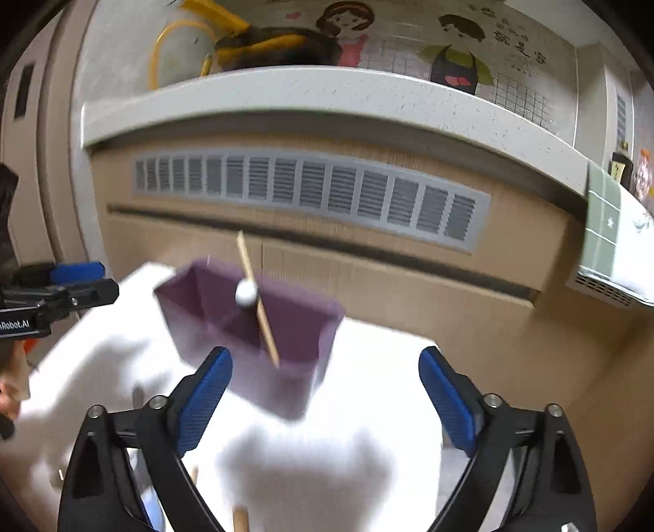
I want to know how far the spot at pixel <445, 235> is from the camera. 28.9 centimeters
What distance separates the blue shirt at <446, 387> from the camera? This image doesn't seem to have a blue shirt in it.
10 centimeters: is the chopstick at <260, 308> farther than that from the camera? yep
